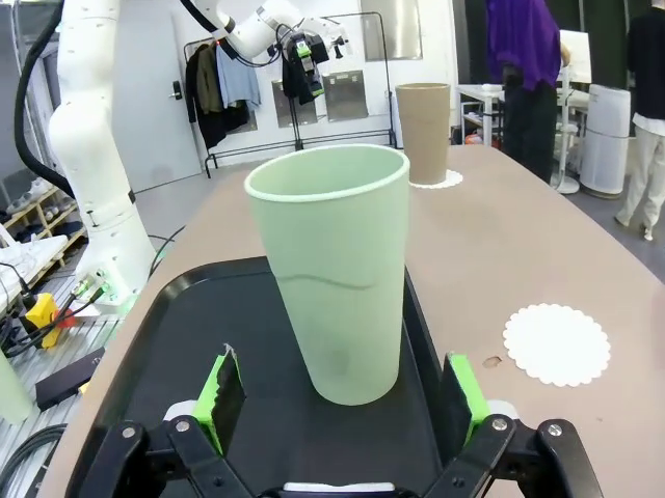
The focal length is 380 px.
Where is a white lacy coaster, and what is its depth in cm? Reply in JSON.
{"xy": [555, 342], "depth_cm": 26.6}
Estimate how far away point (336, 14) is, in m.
3.165
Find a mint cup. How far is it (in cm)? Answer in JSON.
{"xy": [328, 204], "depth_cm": 15.6}
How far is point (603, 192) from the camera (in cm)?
235.1
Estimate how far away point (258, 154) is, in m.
3.926
